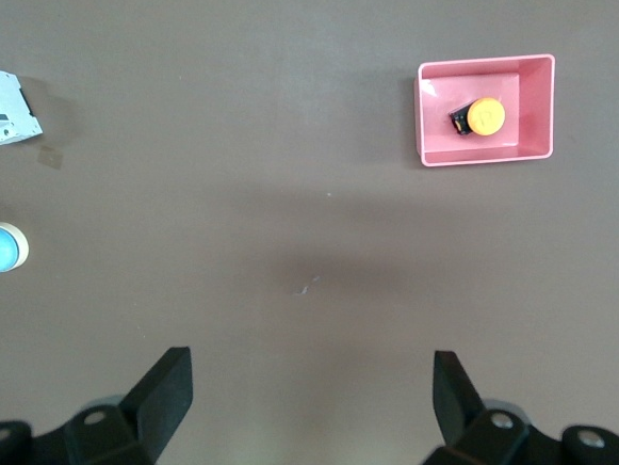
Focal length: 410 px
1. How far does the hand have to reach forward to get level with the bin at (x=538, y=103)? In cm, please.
Around 31.7 cm.
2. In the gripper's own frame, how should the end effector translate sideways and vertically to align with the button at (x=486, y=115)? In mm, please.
162 mm right; 127 mm up.
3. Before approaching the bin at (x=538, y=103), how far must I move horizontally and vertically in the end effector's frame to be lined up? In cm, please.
23.4 cm right; 14.5 cm up.
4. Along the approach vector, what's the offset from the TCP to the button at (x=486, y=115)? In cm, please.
Around 28.0 cm.
